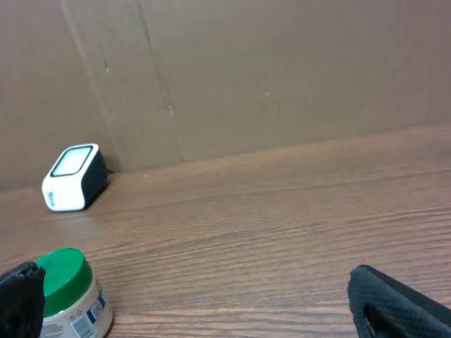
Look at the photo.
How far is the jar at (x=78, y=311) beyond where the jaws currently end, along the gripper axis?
Estimated 0.123 m.
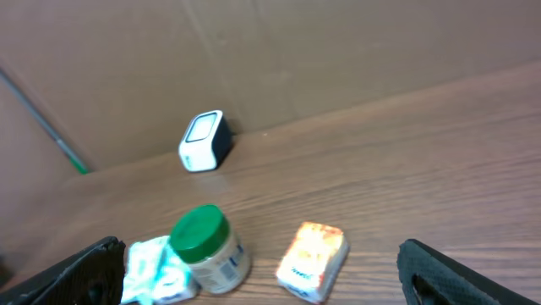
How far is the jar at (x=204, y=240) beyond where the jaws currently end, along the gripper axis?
Estimated 0.144 m.
